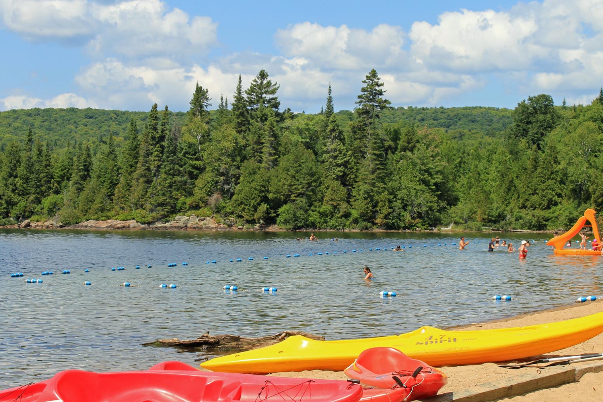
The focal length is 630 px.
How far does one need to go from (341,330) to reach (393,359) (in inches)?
310

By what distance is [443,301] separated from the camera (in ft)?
72.9

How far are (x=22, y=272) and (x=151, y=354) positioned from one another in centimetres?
2324

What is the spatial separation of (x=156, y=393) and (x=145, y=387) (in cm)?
18

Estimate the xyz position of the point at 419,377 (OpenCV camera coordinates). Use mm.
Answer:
(1459, 2190, 7856)

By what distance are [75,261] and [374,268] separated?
19790 millimetres

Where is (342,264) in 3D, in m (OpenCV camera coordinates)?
(2.43, 3.79, 37.44)

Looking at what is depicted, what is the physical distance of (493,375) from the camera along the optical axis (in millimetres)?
9837

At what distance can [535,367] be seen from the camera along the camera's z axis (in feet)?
32.4

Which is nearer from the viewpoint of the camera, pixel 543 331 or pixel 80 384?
pixel 80 384

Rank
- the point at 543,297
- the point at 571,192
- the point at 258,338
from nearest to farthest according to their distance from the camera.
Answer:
the point at 258,338
the point at 543,297
the point at 571,192

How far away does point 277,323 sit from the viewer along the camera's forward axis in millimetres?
17431

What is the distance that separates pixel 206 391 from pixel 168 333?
27.9ft

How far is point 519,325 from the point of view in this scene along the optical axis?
648 inches

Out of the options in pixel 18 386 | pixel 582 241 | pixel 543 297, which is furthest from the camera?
pixel 582 241

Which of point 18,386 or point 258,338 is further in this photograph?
point 258,338

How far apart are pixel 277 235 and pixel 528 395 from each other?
68413mm

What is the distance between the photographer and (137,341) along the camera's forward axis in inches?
575

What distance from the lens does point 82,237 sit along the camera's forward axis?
2879 inches

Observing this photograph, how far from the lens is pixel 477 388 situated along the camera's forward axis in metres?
8.25

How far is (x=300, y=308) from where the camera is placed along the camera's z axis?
20.4 m

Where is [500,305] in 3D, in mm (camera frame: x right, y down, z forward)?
(6663, 3505, 21412)

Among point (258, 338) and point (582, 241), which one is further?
point (582, 241)
